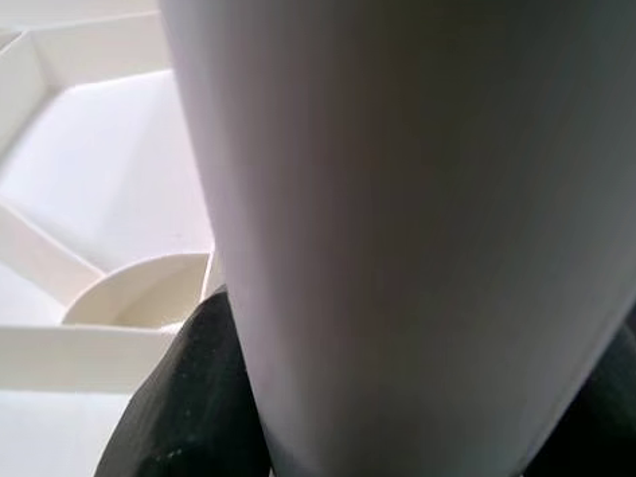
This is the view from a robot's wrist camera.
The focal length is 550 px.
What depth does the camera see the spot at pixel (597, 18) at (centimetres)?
~3.8 cm
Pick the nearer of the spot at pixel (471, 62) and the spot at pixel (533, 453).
The spot at pixel (471, 62)
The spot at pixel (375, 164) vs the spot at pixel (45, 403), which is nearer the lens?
The spot at pixel (375, 164)
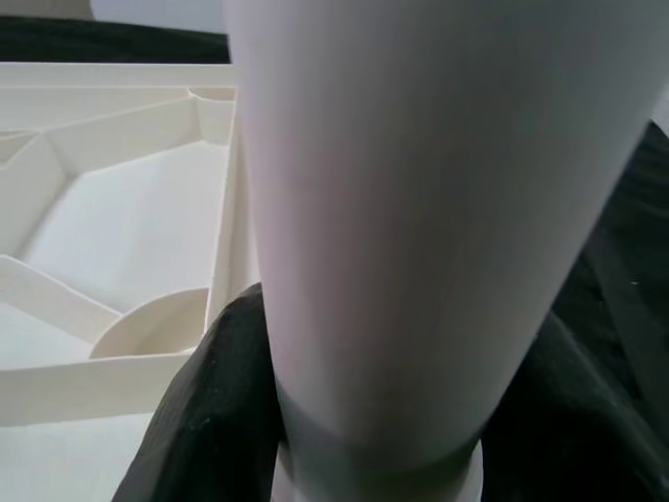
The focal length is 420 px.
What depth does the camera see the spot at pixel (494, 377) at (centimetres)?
~5.6 cm
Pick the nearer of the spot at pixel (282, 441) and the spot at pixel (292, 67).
The spot at pixel (292, 67)
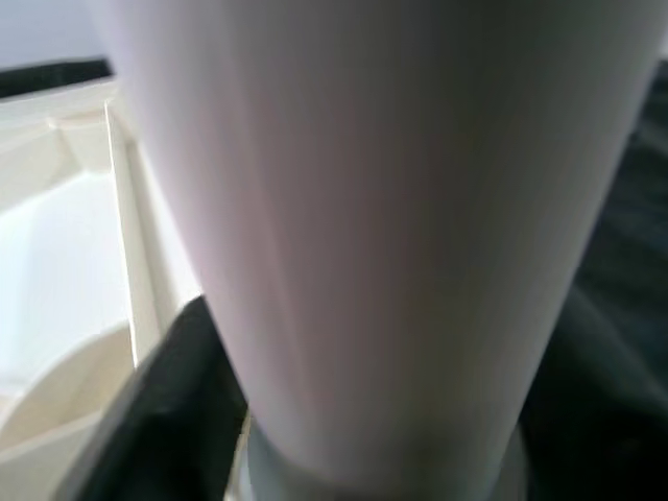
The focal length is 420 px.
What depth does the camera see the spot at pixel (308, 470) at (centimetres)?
~6.2 cm
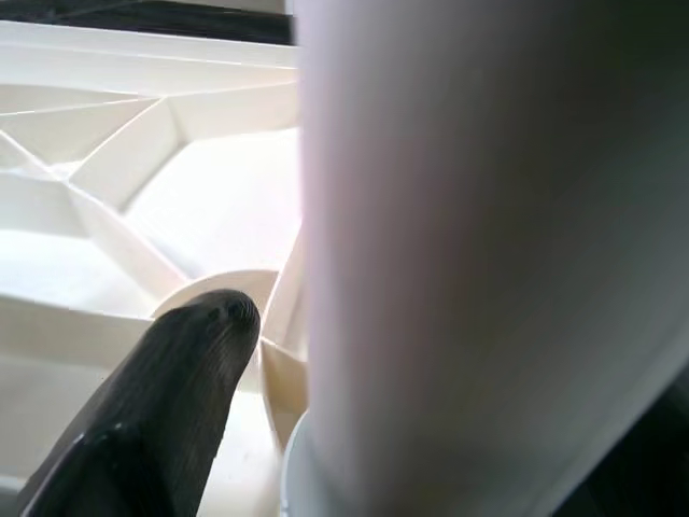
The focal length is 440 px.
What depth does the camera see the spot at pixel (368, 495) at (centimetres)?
~6.5 cm
